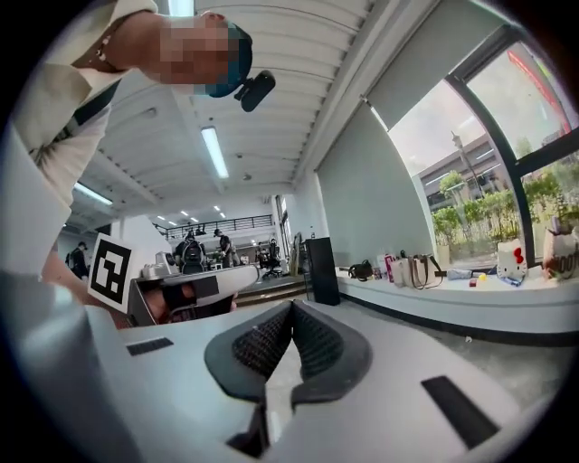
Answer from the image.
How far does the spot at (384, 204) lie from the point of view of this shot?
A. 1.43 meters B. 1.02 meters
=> A. 1.43 meters
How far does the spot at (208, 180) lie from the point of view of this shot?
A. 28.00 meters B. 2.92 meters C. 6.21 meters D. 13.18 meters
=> B. 2.92 meters
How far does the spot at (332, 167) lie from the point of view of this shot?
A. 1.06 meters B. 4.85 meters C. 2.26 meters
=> C. 2.26 meters
